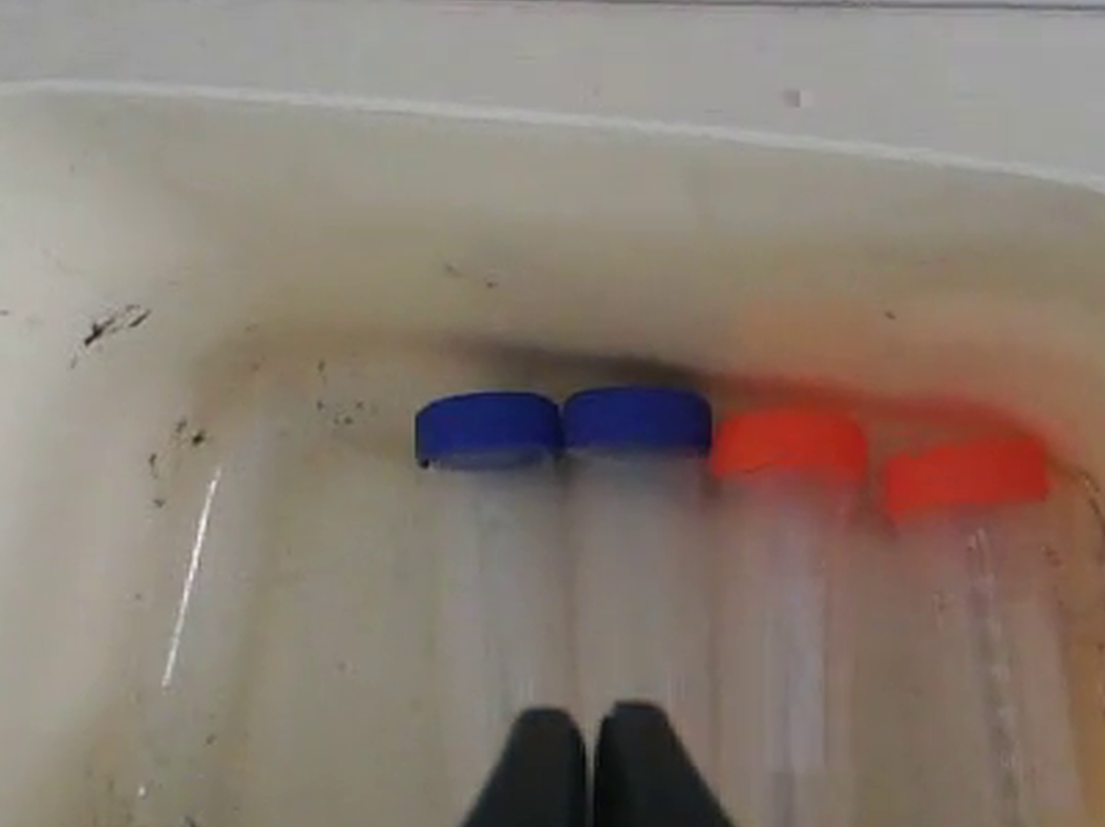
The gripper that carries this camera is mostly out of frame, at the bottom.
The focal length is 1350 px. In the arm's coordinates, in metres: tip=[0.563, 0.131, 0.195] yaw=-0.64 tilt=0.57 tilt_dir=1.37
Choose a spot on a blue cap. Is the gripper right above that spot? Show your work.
Blue cap: pixel (501, 427)
Spot straight below the gripper: (808, 723)
Offset right in the picture ≈ -0.067 m
Offset up in the picture ≈ 0.066 m
Picture right, in the arm's axes = (cos(yaw), sin(yaw)) = (cos(-0.64), sin(-0.64)) = (0.802, -0.597)
Picture up, in the arm's axes = (-sin(yaw), cos(yaw)) = (0.597, 0.802)
Move = offset right × picture right + offset up × picture up = -0.067 × (0.802, -0.597) + 0.066 × (0.597, 0.802) = (-0.014, 0.093) m
Goal = tip + move = (0.563, 0.131) + (-0.014, 0.093) = (0.549, 0.224) m
Length of the move = √((-0.014)² + 0.093²) = 0.094 m
Lined up (within 0.02 m)? 0.094 ≥ 0.02, so no
